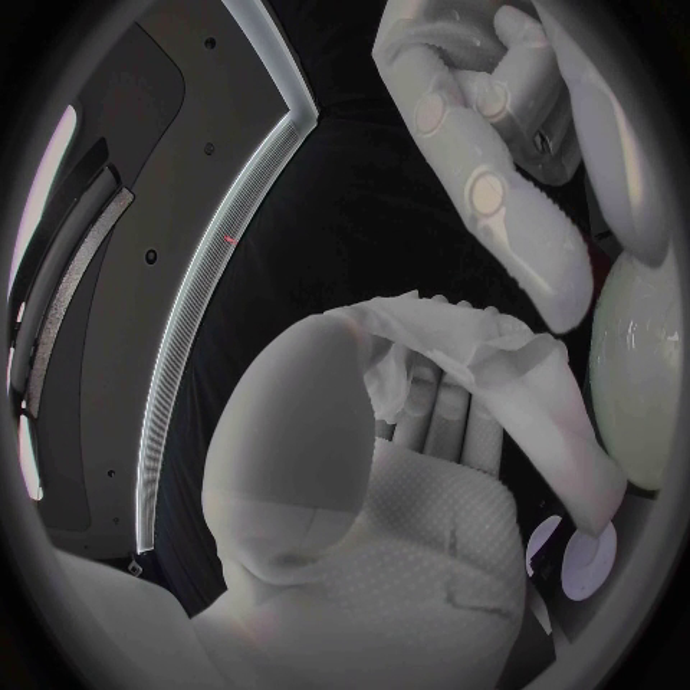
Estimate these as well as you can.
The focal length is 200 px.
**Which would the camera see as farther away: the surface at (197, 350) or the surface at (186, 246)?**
The surface at (197, 350)

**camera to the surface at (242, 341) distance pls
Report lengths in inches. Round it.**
34 inches

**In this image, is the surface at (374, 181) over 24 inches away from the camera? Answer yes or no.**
Yes

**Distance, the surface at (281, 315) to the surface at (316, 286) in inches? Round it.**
7 inches

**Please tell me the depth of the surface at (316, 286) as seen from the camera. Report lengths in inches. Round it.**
31 inches

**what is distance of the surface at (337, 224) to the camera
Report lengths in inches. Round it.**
33 inches

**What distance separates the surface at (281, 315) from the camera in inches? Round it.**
32 inches

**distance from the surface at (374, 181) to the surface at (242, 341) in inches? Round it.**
35 inches

